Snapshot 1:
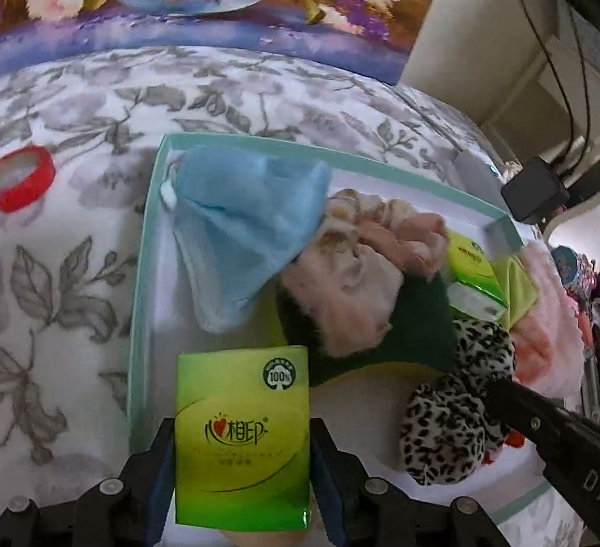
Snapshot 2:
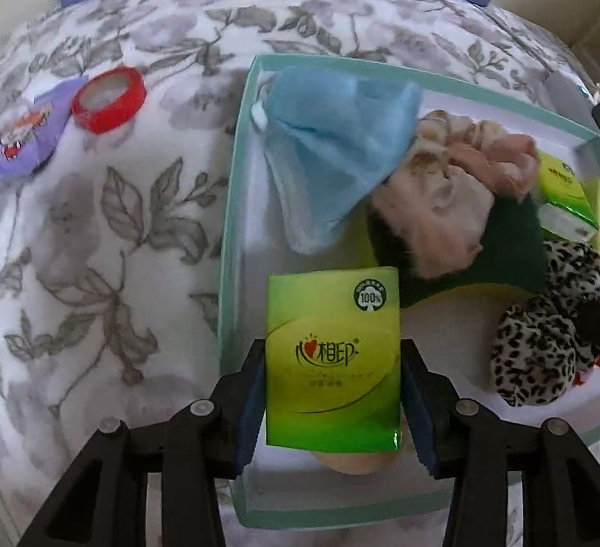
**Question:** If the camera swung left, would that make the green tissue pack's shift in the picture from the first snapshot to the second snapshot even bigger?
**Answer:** Yes

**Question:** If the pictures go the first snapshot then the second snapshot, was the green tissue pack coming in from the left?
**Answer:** Yes

